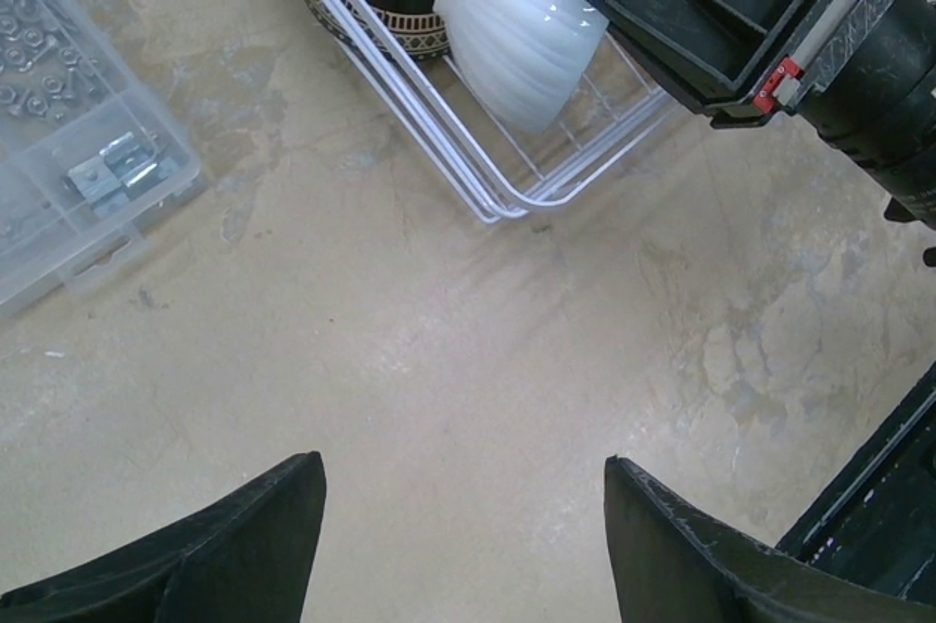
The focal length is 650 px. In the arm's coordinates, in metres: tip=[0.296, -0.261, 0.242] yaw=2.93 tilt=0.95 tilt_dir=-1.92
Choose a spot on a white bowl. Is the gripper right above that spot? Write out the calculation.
White bowl: at (523, 40)
Spot straight below the gripper: (402, 442)
Error right in the image ~ 0.036 m
Error up in the image ~ 0.164 m
Image right, in the arm's axes = (cos(yaw), sin(yaw)) = (cos(2.93), sin(2.93)) = (-0.978, 0.210)
Image up, in the arm's axes = (-sin(yaw), cos(yaw)) = (-0.210, -0.978)
Move = error right * image right + error up * image up = 0.036 * (-0.978, 0.210) + 0.164 * (-0.210, -0.978) = (-0.070, -0.153) m
Target = tip + move = (0.296, -0.261) + (-0.070, -0.153) = (0.226, -0.414) m
Length of the move = sqrt((-0.070)**2 + (-0.153)**2) = 0.168 m
Lined up (within 0.02 m)? 0.168 >= 0.02, so no
